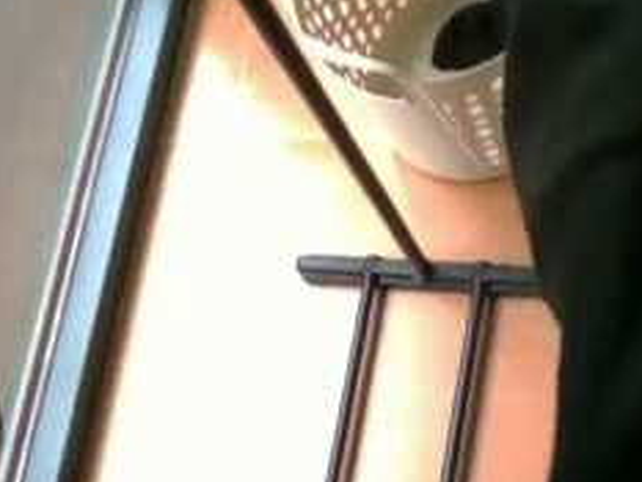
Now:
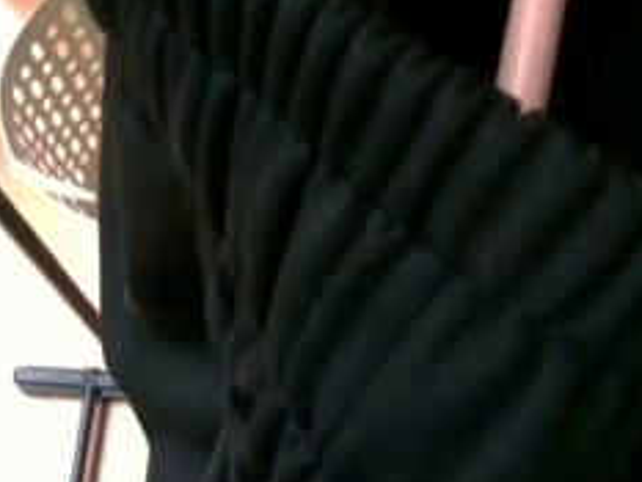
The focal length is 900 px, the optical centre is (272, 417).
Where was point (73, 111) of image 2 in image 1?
[359, 0]
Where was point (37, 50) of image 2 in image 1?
out of view
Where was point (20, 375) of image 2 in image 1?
[302, 263]
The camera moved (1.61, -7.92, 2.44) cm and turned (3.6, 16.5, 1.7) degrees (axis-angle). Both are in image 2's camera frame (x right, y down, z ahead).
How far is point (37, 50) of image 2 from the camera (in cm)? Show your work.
In image 1: out of view, so can't triangulate
Depth by eye ≈ 112.6 cm
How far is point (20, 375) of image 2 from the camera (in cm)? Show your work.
In image 1: (302, 263)
Lens distortion: small
With the camera's turn undone = (302, 263) rotated by (-3.6, -16.5, -1.7) degrees = (35, 320)
Disparity in y = 320 − 375 = -55 px
Pixels from centre = 320 − 417 = -97 px
Depth = (focal length × move down − pixels from centre × move ahead) / disparity = (900 × (-7.92) − (-97) × 2.44) / (-55) = (-7128 − (-236.68)) / (-55) = -6891.32 / (-55) = 125.3 cm
